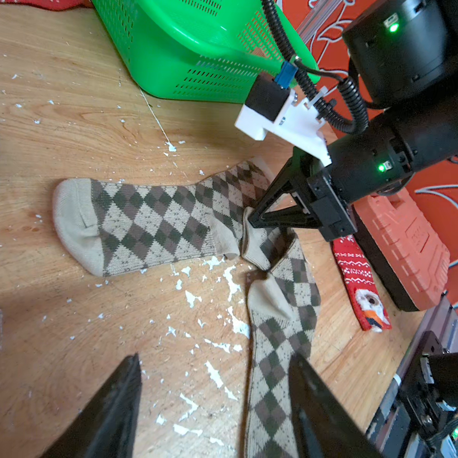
Input: So how far away from us is the green basket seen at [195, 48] in this picture?
Output: Approximately 23.7 cm.
Input: Aligning with the green basket. Lateral correction? Vertical correction?
Output: Shift it 1.4 cm left and 11.4 cm up.
